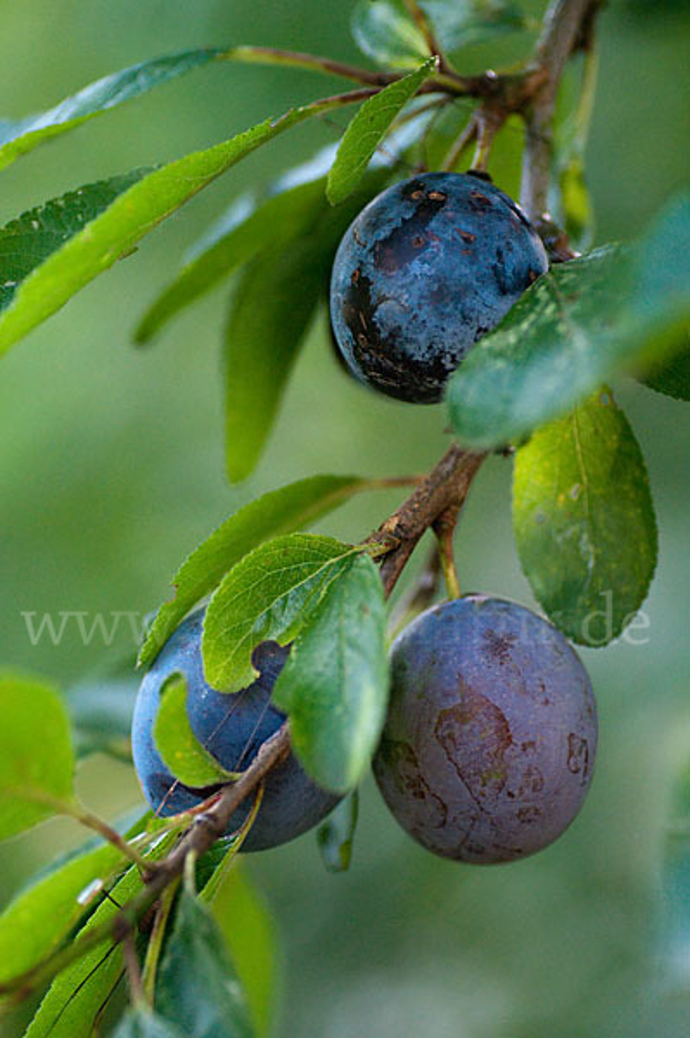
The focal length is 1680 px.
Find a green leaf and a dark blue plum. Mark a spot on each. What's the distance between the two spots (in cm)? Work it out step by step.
Green leaf: pixel (279, 326), depth ≈ 22.4 cm
Dark blue plum: pixel (485, 730), depth ≈ 17.6 cm
Gap across the image ≈ 5.3 cm
Depth gap = 22.4 - 17.6 = 4.8 cm
Straight-line distance = sqrt(gap across the image^2 + depth gap^2) = sqrt(5.3^2 + 4.8^2) = 7.2 cm
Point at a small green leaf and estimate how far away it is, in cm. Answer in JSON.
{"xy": [585, 521], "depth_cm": 18.9}
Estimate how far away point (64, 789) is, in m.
0.153
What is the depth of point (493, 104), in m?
0.206
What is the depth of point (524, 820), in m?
0.179
